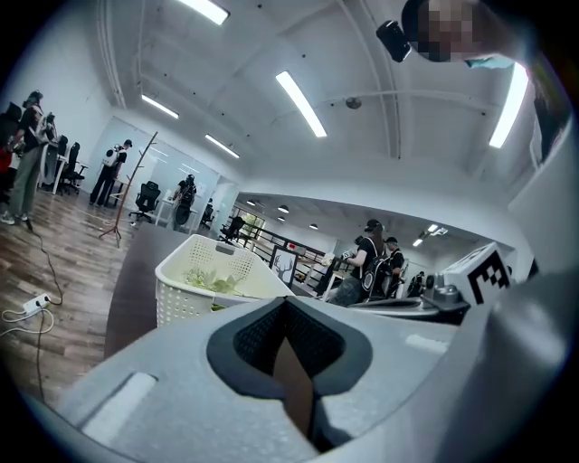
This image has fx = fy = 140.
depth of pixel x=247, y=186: 5.031 m
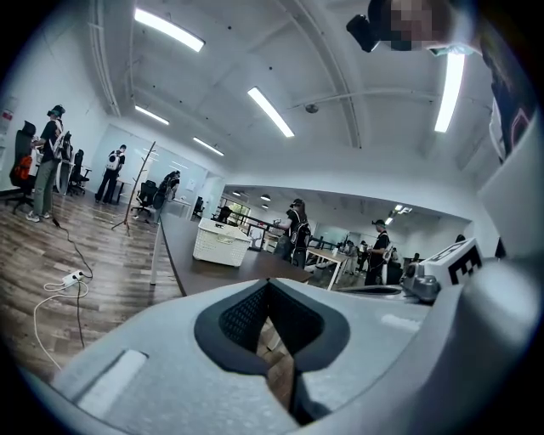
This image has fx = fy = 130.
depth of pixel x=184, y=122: 3.656 m
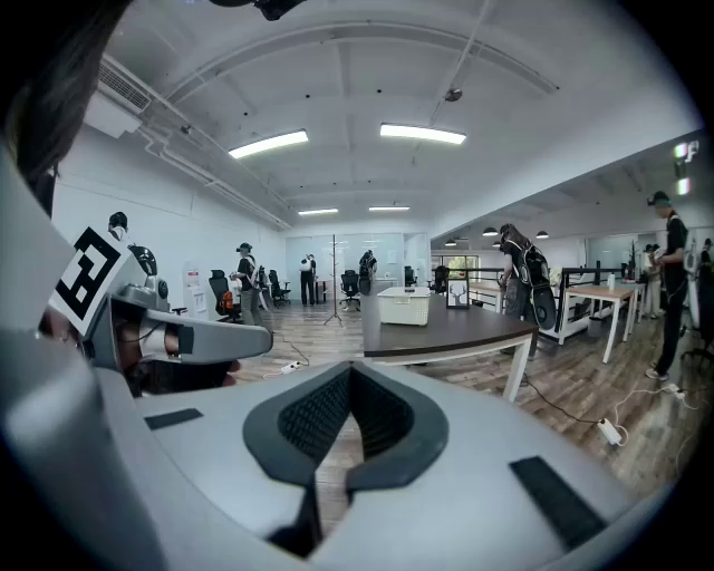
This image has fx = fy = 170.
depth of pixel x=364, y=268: 4.344 m
